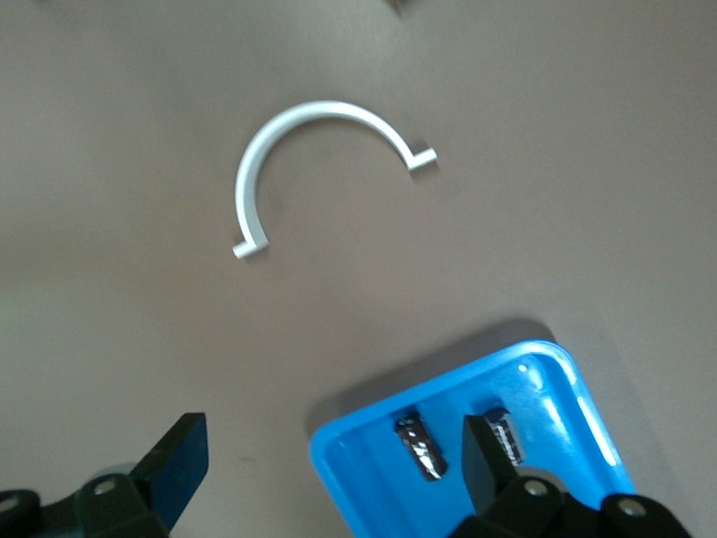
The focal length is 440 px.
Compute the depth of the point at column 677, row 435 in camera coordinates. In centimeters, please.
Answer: Roughly 41 centimetres.
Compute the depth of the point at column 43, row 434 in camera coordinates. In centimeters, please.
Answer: Roughly 50 centimetres.
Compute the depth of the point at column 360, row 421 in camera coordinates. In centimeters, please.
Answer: Roughly 41 centimetres.
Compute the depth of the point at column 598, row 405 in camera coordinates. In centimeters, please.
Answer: Roughly 41 centimetres.
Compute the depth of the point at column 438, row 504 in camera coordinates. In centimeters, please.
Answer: Roughly 45 centimetres.
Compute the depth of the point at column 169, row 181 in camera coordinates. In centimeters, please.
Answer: Roughly 42 centimetres.
